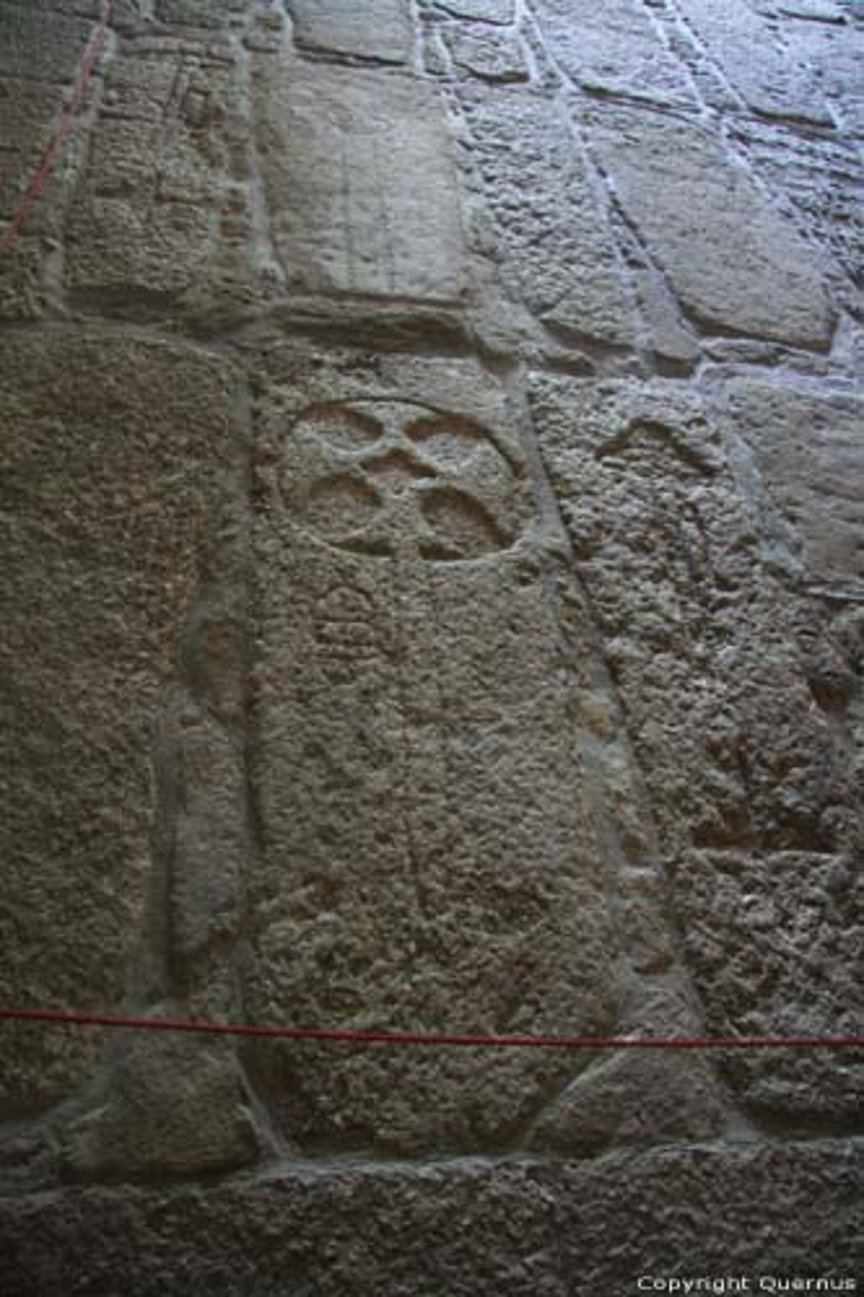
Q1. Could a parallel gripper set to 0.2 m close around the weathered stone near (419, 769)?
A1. no

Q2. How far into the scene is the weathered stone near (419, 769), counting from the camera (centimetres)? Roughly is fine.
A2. The weathered stone near (419, 769) lies at roughly 207 cm from the camera.

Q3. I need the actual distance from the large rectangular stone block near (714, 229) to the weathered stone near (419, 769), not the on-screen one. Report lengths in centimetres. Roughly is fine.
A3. The distance of the large rectangular stone block near (714, 229) from the weathered stone near (419, 769) is about 196 cm.

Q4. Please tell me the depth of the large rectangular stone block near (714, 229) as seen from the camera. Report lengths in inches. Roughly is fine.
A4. The camera sees the large rectangular stone block near (714, 229) at a depth of 128 in.

